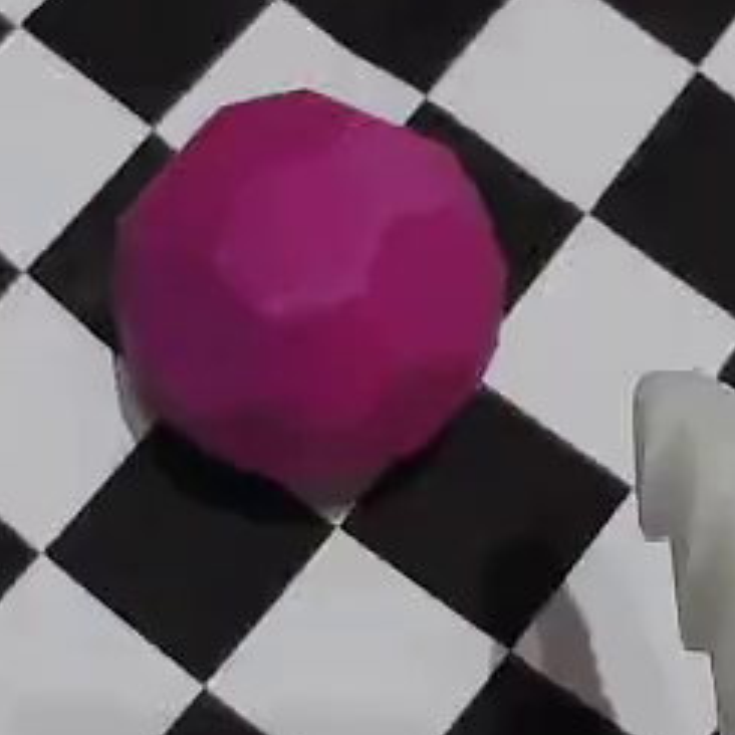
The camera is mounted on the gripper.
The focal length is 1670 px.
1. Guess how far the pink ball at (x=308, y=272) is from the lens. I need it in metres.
roughly 0.129 metres
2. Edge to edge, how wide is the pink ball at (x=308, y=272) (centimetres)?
roughly 3.3 centimetres
